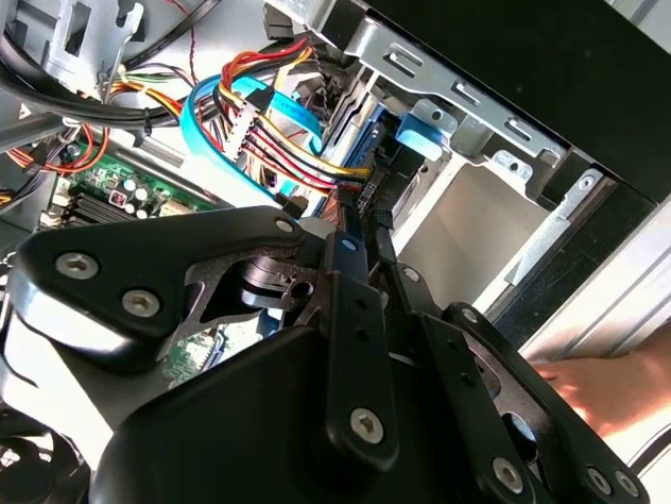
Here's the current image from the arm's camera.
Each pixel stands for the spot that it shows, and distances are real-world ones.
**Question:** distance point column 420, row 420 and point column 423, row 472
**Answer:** 0.011 m

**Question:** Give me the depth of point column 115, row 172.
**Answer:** 0.299 m

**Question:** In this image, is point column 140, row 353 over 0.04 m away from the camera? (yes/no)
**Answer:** yes

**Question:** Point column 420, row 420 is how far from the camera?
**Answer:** 0.079 m

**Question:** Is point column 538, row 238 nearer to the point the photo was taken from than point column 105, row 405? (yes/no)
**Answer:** no

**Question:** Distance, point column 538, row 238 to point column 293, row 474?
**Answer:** 0.136 m

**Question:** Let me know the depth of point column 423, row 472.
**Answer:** 0.069 m

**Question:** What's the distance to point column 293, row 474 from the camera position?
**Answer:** 0.060 m

